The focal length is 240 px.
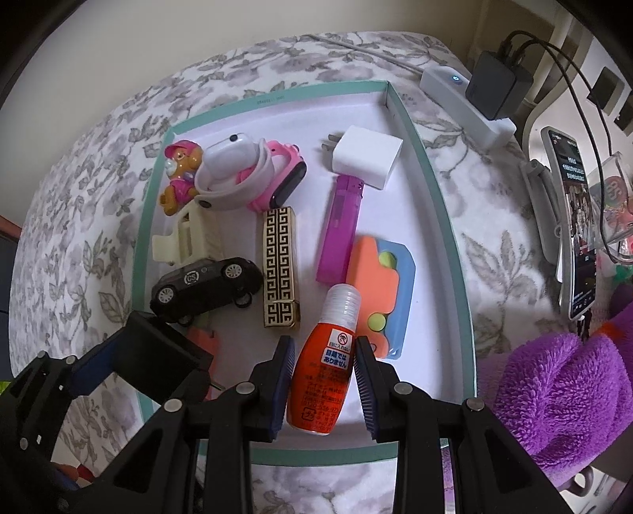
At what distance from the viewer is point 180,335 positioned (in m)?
0.12

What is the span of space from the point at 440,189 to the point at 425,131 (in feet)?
0.32

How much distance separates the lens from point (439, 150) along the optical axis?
0.18m

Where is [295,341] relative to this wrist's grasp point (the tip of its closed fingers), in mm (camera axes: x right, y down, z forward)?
(-18, 5, 26)

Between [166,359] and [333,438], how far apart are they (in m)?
0.12

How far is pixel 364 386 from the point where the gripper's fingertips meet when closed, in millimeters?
42

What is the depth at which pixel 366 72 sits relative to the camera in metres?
0.21

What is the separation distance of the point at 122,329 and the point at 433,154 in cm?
26.4

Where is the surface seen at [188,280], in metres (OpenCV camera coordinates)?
(-0.077, 0.001, 0.126)

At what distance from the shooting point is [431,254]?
15.7cm

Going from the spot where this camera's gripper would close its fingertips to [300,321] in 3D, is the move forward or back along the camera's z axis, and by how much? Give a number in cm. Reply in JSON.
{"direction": "forward", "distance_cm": 2.8}

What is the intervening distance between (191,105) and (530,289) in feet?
1.42

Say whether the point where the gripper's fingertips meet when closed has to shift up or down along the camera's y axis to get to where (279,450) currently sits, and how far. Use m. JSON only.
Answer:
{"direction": "down", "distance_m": 0.075}

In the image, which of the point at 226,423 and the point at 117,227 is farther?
the point at 117,227

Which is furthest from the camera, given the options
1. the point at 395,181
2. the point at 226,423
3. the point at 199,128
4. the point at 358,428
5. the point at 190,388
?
the point at 199,128

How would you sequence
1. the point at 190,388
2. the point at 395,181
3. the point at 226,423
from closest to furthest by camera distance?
the point at 226,423 → the point at 190,388 → the point at 395,181

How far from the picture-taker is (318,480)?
133 mm

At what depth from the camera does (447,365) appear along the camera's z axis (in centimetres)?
14.1

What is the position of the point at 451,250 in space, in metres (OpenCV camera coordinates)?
(0.081, -0.018, 0.136)

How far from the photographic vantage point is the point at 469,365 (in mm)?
118

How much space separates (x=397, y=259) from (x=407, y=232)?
3.5cm

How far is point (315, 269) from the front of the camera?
0.539 ft

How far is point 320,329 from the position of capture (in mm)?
113

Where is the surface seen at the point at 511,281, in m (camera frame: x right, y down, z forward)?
(0.150, 0.002, 0.149)

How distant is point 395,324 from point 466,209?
0.12 metres

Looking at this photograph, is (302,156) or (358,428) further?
(302,156)

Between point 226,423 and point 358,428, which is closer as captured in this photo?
point 226,423
